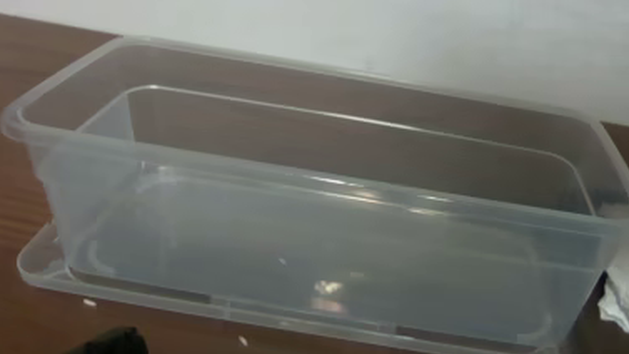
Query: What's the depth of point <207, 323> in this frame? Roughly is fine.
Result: 31 cm
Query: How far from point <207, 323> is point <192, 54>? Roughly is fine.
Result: 17 cm
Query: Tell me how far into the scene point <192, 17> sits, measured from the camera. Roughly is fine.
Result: 61 cm
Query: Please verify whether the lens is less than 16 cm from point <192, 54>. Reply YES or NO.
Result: NO
